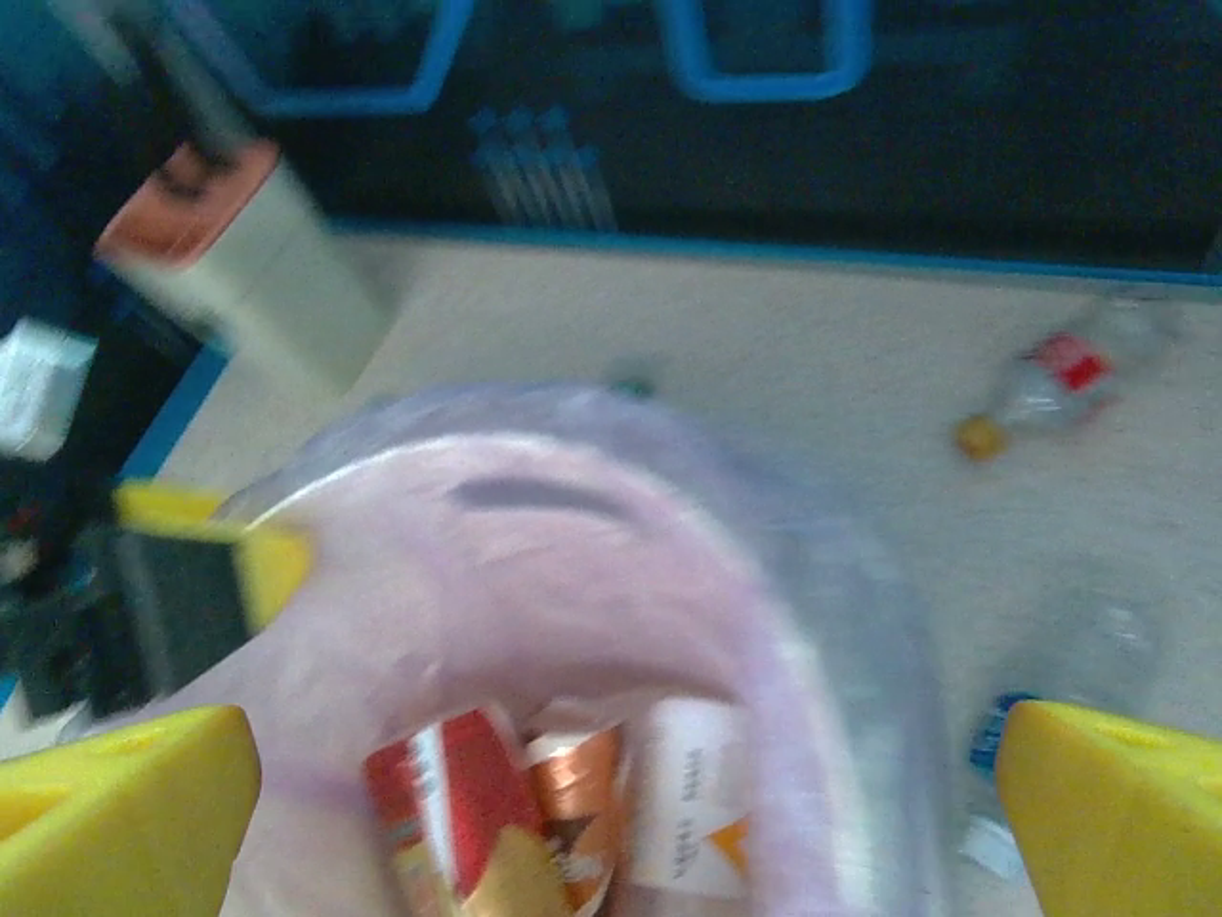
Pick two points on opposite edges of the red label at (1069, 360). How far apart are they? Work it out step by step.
True size ≈ 4.2 cm
Edge pixels: (1044, 340), (1097, 382)
Apparent size = √((1097 - 1044)² + (382 - 340)²) = 68 px
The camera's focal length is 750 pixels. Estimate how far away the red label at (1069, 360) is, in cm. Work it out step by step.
Depth = focal length × true size / apparent size = 750 × 4.2 / 68 = 46.3 cm
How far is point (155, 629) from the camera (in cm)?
24.2
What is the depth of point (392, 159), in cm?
76.6
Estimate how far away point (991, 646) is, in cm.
46.6
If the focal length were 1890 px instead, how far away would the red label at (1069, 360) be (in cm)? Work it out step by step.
Depth = focal length × true size / apparent size = 1890 × 4.2 / 68 = 116.7 cm
